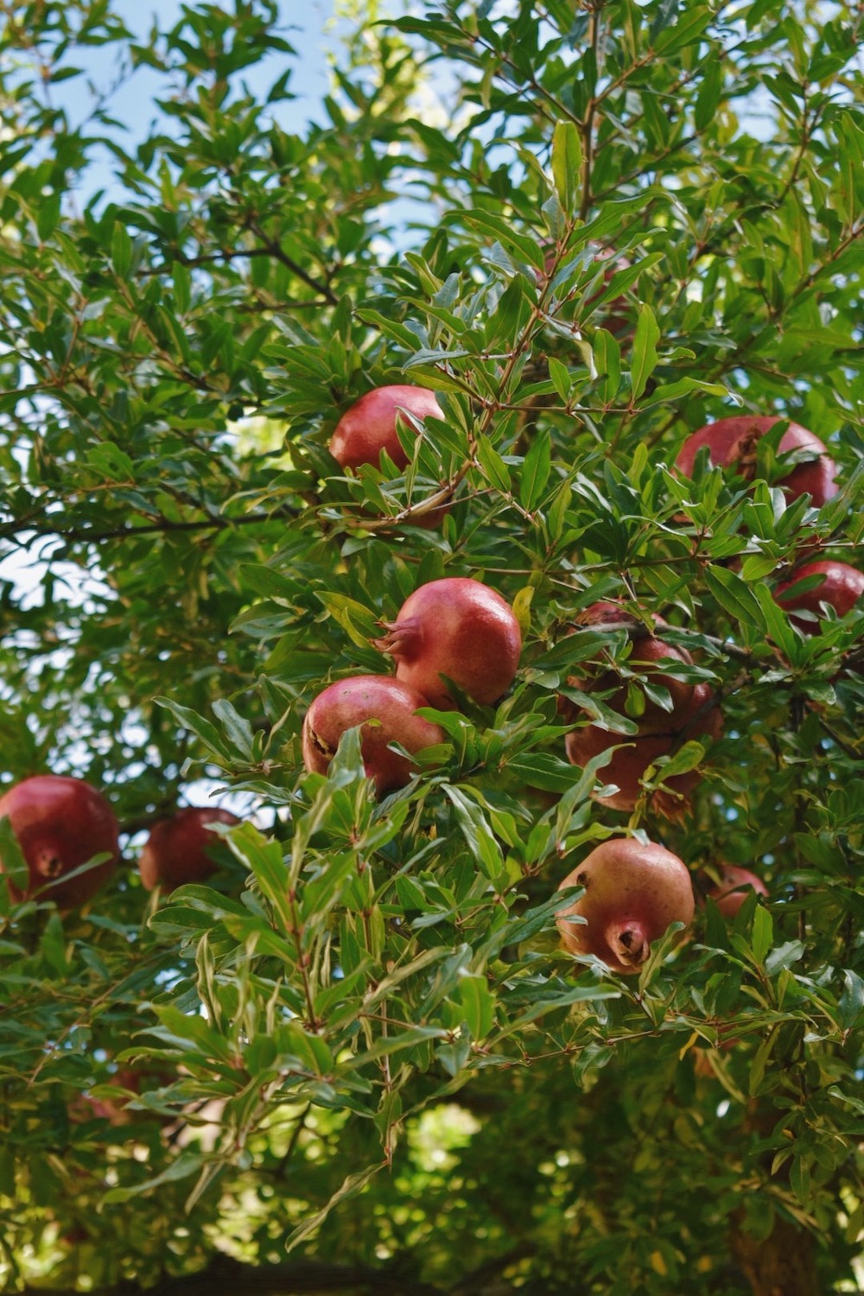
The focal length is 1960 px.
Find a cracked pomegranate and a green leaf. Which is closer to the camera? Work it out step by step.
Cracked pomegranate: pixel (744, 454), depth: about 131.1 cm
Green leaf: pixel (331, 1205), depth: about 89.9 cm
Comparison: 89.9 < 131.1
Closer: green leaf
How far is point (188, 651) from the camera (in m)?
1.584
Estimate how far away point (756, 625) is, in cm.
114.5
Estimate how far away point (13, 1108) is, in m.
1.490
